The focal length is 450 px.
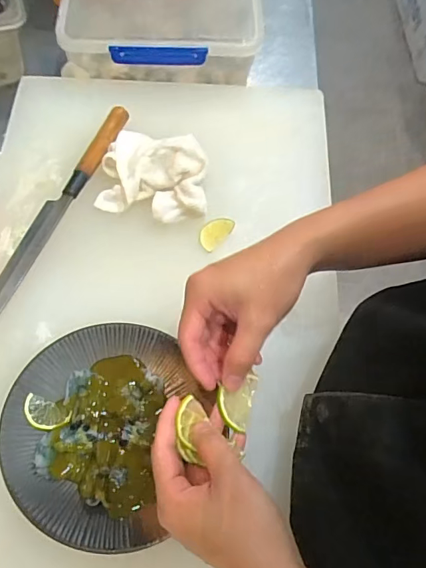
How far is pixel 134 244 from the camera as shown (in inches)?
19.55

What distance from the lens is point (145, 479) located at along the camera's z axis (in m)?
0.364

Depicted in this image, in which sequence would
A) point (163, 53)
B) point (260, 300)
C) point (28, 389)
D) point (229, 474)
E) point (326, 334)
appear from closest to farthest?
point (229, 474)
point (260, 300)
point (28, 389)
point (326, 334)
point (163, 53)

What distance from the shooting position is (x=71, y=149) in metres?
0.560

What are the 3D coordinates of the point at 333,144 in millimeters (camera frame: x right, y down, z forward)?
(443, -511, 1820)

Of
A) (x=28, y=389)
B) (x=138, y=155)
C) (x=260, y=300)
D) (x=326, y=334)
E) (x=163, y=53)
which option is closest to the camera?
(x=260, y=300)

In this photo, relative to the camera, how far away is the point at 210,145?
22.66 inches

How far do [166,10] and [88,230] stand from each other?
1.154 ft

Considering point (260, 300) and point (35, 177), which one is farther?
point (35, 177)

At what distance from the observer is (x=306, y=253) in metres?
0.334

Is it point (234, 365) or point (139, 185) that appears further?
point (139, 185)

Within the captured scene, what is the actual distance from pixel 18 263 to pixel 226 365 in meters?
0.272

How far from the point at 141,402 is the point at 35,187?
11.49 inches

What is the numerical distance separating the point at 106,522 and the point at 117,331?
0.172 metres

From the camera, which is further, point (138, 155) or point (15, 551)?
point (138, 155)

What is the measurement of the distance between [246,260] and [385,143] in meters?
1.680

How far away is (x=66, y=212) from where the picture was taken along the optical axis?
50.1 centimetres

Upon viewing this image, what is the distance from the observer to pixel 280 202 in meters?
0.538

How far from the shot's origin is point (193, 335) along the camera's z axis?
0.339 metres

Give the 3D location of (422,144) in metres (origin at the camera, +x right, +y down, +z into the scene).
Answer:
(0.757, -0.496, 1.806)

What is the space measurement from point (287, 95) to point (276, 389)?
402 millimetres

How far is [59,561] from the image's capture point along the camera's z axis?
0.338 metres

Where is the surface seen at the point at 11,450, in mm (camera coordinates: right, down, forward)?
(-176, 145, 361)
